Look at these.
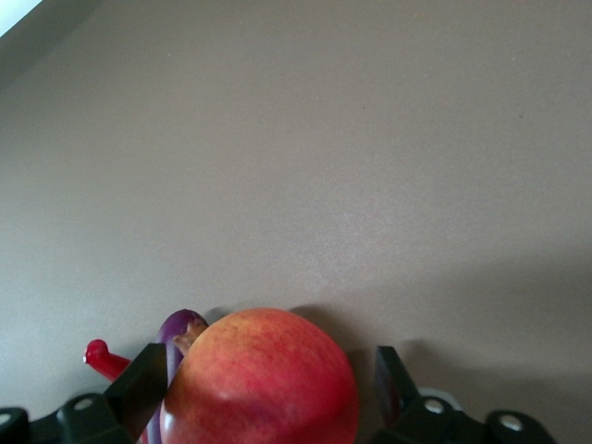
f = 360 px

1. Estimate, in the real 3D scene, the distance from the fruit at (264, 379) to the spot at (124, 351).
about 15.9 cm
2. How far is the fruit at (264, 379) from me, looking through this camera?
about 12.1 cm
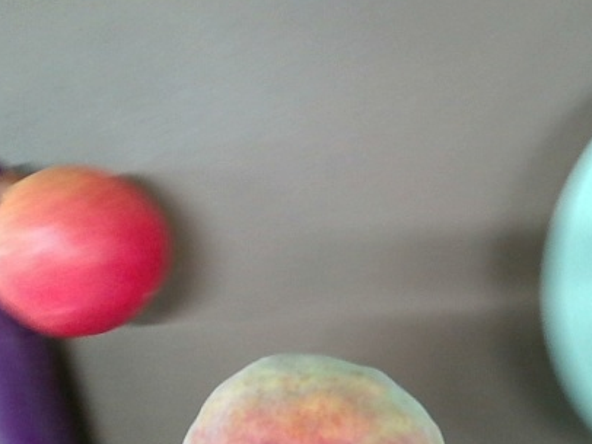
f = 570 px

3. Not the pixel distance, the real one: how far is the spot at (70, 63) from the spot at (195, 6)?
about 7.1 cm
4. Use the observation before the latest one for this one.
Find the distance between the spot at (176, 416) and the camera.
about 12.4 cm
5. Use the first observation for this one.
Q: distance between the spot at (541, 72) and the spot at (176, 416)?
about 19.6 cm
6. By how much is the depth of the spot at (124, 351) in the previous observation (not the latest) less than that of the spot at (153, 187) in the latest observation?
6.8 cm
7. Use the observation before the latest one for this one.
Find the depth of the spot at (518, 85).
about 15.1 cm
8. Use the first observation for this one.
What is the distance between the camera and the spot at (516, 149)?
about 15.0 cm
